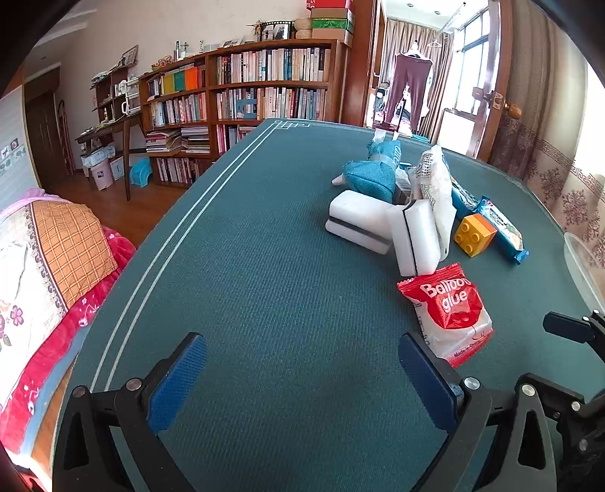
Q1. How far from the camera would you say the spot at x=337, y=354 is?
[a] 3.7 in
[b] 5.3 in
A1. b

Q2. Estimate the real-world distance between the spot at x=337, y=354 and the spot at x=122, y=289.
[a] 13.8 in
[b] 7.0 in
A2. b

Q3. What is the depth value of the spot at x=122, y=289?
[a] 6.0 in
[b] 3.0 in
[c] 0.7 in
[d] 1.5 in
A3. a

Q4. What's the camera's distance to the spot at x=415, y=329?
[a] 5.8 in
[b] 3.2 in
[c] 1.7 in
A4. a

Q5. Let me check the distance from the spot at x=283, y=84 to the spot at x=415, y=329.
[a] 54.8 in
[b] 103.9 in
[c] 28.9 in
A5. a

